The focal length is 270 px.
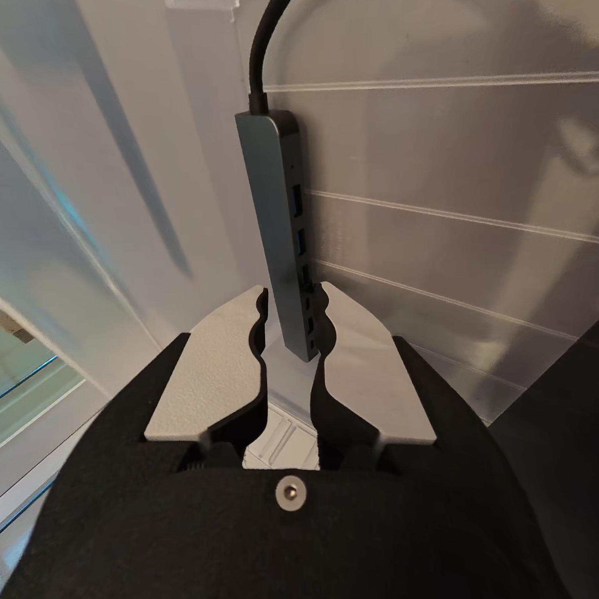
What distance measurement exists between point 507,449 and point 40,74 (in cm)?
35.2

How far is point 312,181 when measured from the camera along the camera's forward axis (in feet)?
0.366

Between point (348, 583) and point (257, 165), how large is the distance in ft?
0.386

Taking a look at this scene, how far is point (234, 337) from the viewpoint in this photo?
0.300 ft

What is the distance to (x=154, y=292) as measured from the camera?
1.056 ft

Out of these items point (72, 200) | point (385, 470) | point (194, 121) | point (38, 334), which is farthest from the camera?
point (38, 334)

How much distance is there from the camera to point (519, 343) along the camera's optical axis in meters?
0.104

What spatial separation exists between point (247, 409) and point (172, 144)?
0.148m

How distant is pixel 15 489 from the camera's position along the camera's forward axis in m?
2.120

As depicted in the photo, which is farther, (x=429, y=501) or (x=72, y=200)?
(x=72, y=200)

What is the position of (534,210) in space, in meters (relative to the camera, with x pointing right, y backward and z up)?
(0.067, -0.078, 0.025)

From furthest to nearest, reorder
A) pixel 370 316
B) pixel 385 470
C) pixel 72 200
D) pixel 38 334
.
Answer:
pixel 38 334, pixel 72 200, pixel 370 316, pixel 385 470

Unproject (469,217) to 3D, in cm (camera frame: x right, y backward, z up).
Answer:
(5.5, -8.8, 2.6)

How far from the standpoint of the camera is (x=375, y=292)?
5.05 inches

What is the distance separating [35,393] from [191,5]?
3431 millimetres

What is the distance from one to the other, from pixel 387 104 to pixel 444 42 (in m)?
0.017

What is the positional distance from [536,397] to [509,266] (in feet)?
0.200

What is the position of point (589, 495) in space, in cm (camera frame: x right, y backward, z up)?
(12.0, -11.2, -8.2)

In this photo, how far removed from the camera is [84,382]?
237.3cm

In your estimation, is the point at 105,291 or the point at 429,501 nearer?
the point at 429,501

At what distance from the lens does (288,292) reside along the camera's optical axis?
0.141m

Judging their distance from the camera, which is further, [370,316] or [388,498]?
[370,316]

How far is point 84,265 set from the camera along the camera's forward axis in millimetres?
318
